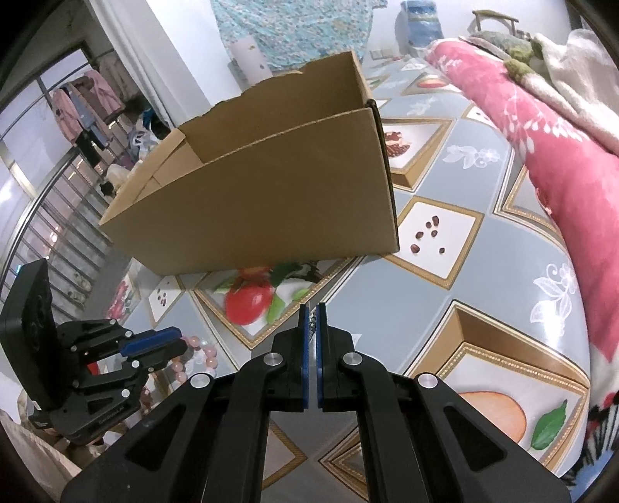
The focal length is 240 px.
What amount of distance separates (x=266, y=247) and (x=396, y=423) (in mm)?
155

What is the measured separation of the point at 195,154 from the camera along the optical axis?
349mm

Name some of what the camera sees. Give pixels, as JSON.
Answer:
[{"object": "small metal chain", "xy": [312, 318]}]

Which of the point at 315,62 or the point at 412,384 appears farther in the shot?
the point at 315,62

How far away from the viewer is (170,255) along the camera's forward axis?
0.698 feet

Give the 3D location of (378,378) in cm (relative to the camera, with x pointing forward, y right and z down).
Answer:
(6.8, 2.0, 4.0)

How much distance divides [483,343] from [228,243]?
0.195 m

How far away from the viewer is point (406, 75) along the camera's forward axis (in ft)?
1.169

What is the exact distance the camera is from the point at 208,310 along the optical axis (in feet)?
0.683

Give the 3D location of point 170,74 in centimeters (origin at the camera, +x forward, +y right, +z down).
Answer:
(110.9, -106.5, -131.5)

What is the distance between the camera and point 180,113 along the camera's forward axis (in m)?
1.390

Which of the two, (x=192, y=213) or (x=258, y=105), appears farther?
(x=258, y=105)

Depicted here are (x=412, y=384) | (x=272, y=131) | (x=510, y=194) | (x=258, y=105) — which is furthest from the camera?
(x=272, y=131)

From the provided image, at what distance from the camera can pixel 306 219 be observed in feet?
0.489

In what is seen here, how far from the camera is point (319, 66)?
0.228 meters

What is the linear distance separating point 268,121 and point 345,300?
0.907ft

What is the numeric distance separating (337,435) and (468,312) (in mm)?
111

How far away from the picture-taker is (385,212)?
0.450ft
